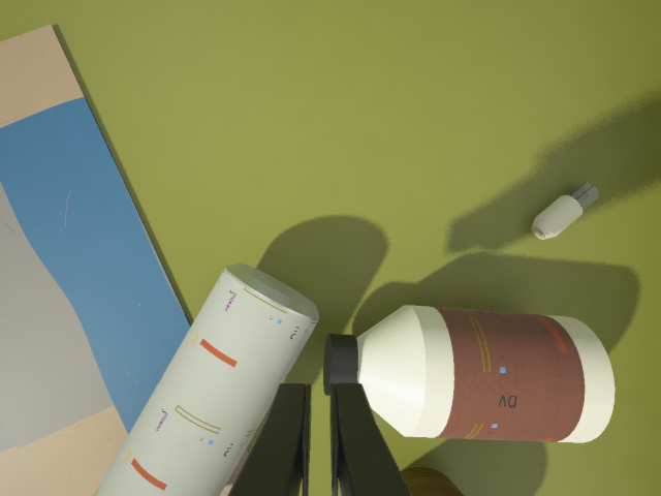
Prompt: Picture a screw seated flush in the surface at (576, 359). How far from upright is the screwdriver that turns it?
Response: 32 deg.

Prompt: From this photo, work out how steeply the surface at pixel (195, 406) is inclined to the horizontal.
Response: 12 deg.

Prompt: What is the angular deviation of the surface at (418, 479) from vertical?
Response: 5 deg.

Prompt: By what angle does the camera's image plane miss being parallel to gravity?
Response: 84 deg.

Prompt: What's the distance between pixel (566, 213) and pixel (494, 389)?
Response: 4.7 inches.

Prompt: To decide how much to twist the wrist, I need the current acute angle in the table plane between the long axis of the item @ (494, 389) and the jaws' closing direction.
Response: 5 deg.

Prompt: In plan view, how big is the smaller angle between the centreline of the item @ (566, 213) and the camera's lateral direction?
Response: 38 deg.

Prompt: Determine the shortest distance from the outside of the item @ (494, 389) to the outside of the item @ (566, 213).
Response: 1.8 inches.

